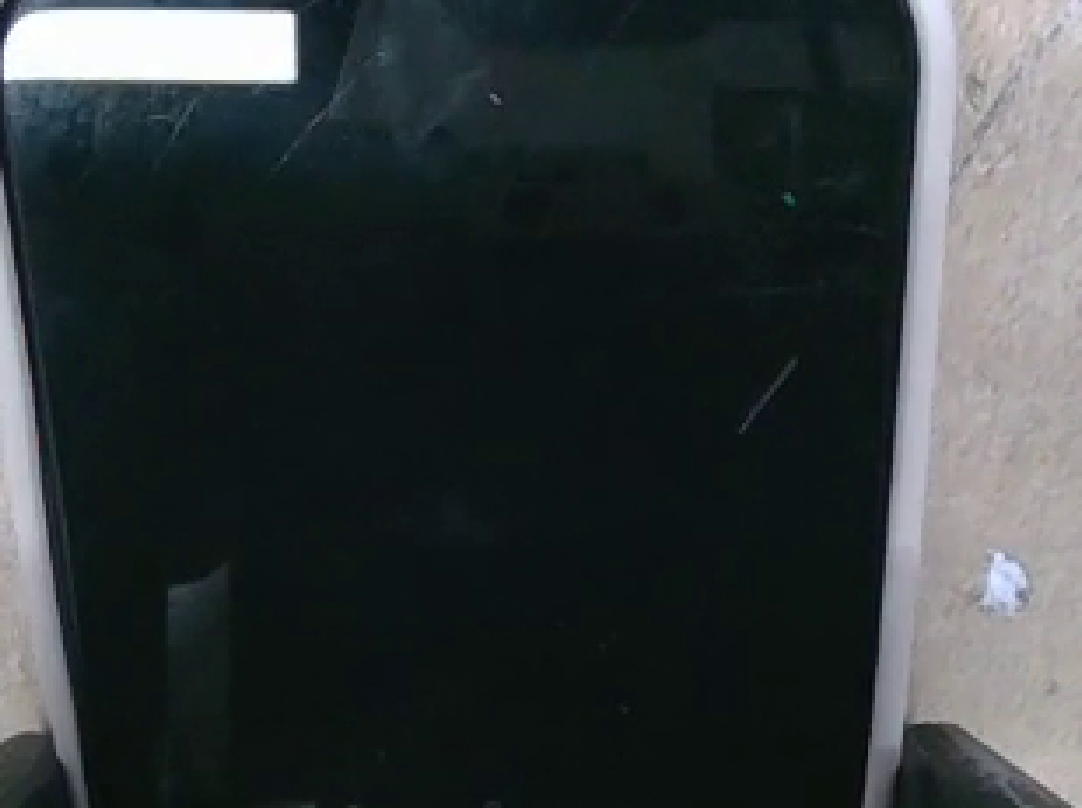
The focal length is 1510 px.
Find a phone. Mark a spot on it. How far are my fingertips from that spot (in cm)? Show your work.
Where the fingertips would meet: at (496, 759), depth ~ 14.8 cm
Phone: at (456, 155), depth ~ 11.8 cm
Forward = object depth - fingertip depth = 11.8 - 14.8 = -3.0 cm
Right of the fingertips ~ -0.2 cm
Down from the fingertips ~ -5.2 cm
Straight-line distance = sqrt(forward**2 + right**2 + down**2) = sqrt((-3.0)**2 + (-0.2)**2 + (-5.2)**2) = 6.0 cm
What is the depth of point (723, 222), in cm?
12.2
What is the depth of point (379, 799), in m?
0.139
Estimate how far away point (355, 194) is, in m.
0.119
